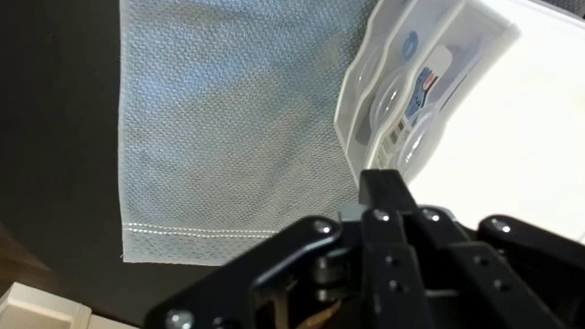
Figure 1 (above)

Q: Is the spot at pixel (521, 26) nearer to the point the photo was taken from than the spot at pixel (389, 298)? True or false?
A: false
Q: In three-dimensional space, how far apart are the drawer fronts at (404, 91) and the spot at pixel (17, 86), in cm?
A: roughly 32.8 cm
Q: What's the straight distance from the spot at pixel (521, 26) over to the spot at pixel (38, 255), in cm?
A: roughly 53.5 cm
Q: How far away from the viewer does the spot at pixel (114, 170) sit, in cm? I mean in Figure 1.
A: roughly 44.5 cm
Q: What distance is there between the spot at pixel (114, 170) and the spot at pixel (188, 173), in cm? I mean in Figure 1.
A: roughly 7.4 cm
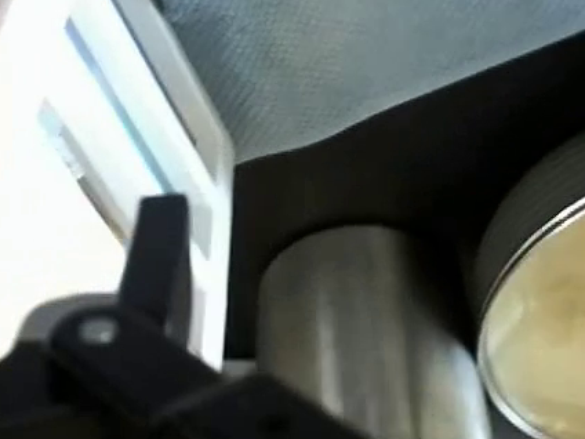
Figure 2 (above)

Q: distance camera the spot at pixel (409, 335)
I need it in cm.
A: roughly 57.5 cm
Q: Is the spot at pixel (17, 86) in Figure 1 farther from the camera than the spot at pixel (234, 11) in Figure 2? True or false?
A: false
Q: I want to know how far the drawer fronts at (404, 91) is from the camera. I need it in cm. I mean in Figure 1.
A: roughly 29.1 cm
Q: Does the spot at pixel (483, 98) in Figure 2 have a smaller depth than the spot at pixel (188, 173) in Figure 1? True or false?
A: false
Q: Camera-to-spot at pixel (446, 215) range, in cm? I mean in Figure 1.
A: roughly 12.9 cm
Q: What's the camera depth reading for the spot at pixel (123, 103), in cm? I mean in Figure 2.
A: roughly 43.2 cm
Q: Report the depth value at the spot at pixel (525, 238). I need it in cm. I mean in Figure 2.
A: roughly 53.2 cm
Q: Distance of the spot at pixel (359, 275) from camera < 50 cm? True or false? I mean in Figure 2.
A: false
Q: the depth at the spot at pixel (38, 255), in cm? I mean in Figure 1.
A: roughly 50.7 cm
